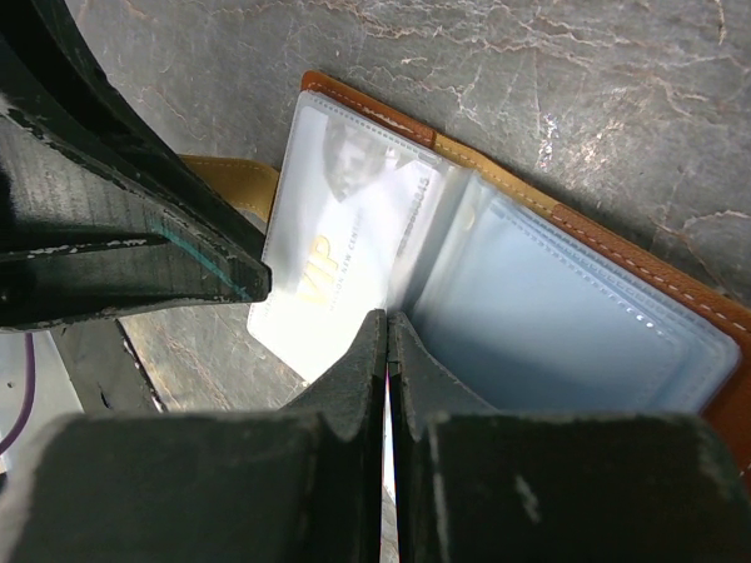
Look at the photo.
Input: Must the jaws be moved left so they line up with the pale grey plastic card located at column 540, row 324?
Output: no
